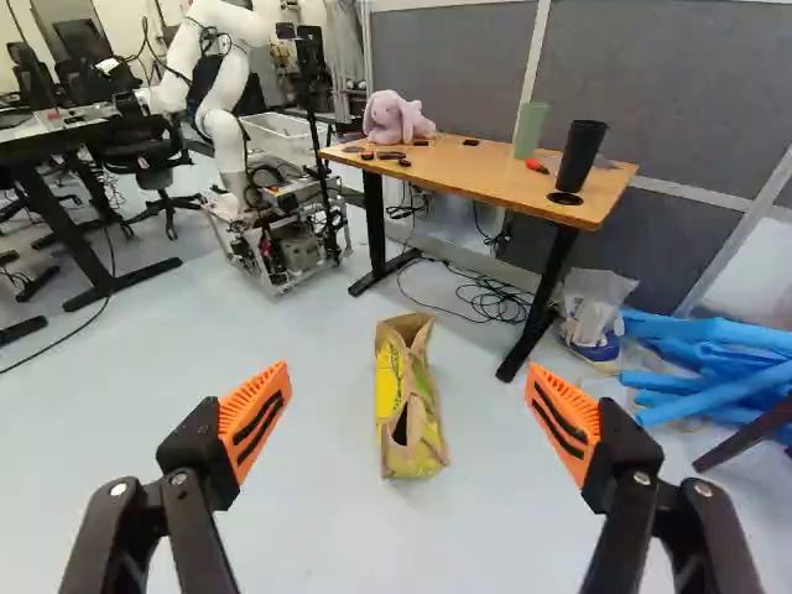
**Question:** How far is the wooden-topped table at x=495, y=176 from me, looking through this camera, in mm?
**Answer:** It's about 935 mm away.

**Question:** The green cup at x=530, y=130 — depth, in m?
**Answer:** Roughly 1.011 m.

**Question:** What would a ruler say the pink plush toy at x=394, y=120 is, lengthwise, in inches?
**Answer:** I'd put the pink plush toy at x=394, y=120 at 10.3 in.

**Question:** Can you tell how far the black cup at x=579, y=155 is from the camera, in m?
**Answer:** Close to 0.762 m.

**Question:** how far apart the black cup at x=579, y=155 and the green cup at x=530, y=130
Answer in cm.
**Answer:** Just about 32.9 cm.

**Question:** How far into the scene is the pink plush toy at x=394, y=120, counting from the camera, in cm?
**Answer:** It's roughly 118.4 cm from the lens.

